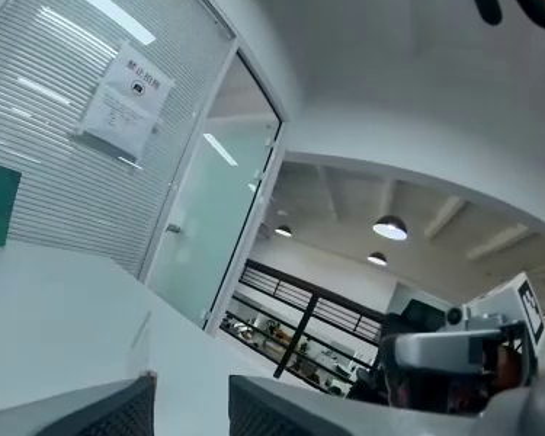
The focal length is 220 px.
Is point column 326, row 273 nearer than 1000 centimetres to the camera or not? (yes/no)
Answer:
Yes
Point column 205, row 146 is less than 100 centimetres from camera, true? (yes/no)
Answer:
No
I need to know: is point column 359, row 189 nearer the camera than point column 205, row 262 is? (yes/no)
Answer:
No
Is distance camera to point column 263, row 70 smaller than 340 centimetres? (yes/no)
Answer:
Yes
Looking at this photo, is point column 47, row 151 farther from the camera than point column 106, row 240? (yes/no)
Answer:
No
